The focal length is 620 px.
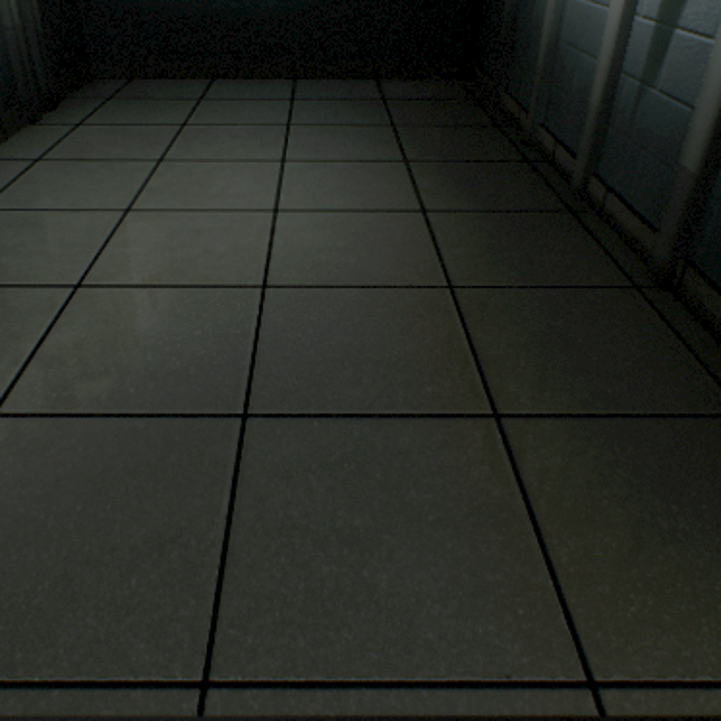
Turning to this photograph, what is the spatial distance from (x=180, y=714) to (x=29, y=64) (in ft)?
9.50

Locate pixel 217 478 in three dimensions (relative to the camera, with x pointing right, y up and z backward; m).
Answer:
(-0.26, -0.20, -1.12)

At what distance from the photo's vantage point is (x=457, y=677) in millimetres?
882

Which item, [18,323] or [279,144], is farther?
[279,144]

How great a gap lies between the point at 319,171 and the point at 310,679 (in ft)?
6.15

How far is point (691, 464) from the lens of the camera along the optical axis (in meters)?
1.20

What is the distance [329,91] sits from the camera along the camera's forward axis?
11.0 ft

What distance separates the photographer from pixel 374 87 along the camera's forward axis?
11.3 ft

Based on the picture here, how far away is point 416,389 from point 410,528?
35cm

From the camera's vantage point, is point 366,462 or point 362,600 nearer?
point 362,600

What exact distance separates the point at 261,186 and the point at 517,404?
1337 millimetres

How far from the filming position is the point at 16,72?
2593 mm

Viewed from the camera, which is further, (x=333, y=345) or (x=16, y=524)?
(x=333, y=345)

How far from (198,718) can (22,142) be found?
101 inches

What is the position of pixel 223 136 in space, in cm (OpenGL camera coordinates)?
(-63, 103, -266)

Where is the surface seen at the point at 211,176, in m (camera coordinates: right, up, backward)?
(-0.57, 0.71, -2.26)

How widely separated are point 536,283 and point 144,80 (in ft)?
9.65

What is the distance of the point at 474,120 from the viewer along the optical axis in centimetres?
294

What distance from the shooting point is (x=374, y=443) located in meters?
1.20

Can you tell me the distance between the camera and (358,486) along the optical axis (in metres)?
1.12

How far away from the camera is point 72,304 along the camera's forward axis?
60.3 inches

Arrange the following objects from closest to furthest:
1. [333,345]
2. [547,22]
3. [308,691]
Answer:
[308,691], [333,345], [547,22]

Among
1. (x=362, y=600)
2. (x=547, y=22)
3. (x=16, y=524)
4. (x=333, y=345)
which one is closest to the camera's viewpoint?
(x=362, y=600)
